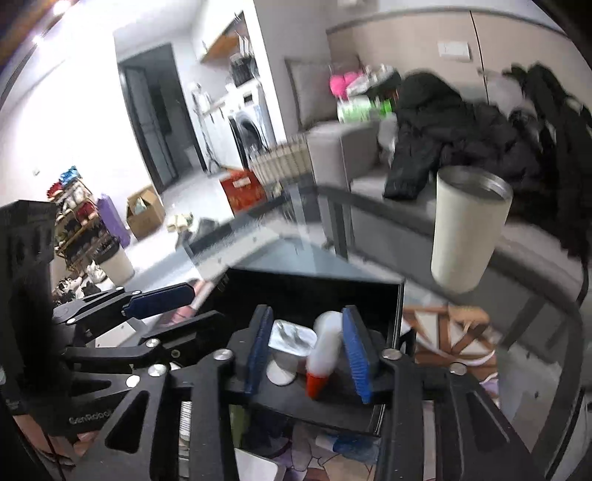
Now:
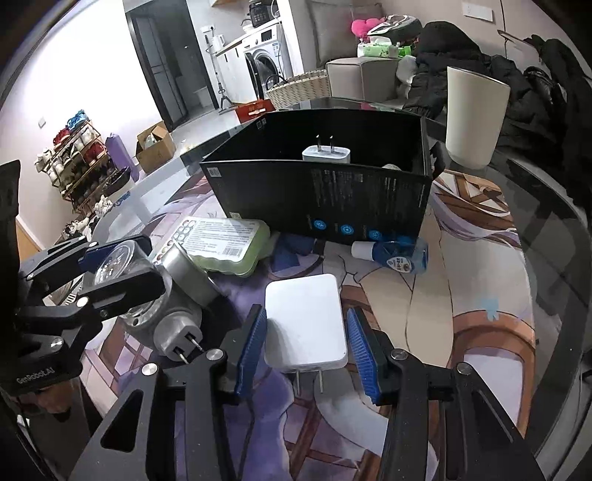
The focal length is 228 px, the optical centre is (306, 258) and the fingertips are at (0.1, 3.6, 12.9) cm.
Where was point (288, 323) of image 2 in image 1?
out of view
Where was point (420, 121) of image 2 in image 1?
[398, 288]
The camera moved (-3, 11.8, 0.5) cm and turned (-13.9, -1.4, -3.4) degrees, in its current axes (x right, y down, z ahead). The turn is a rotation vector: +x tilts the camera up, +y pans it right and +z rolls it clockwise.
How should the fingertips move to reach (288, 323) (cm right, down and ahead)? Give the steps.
Same point in image 1: out of view, so can't triangulate
Depth ~ 12.2 cm
Right of the camera = (x - centre x) * depth / focal length = (288 - 306) * 12.2 / 228 = -1.0 cm
Down from the camera = (y - centre y) * depth / focal length = (323 - 258) * 12.2 / 228 = 3.5 cm
From the fingertips = (right, down, depth) - fingertips = (-1.0, 3.5, 12.2) - (0.1, 3.6, 12.9) = (-1.1, -0.1, -0.7) cm
If I closed now, would that point be between the fingertips? yes
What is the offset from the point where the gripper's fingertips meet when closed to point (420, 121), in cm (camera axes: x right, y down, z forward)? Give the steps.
Same point in image 1: (398, 288)
Lens distortion: too large to triangulate
Depth ~ 16.1 cm
Right of the camera ~ 10.4 cm
Down from the camera ~ -12.6 cm
From the fingertips = (right, down, depth) - fingertips = (10.4, -12.6, 16.1) - (0.1, 3.6, 12.9) = (10.3, -16.2, 3.2) cm
If I closed now, would that point be between the fingertips? no
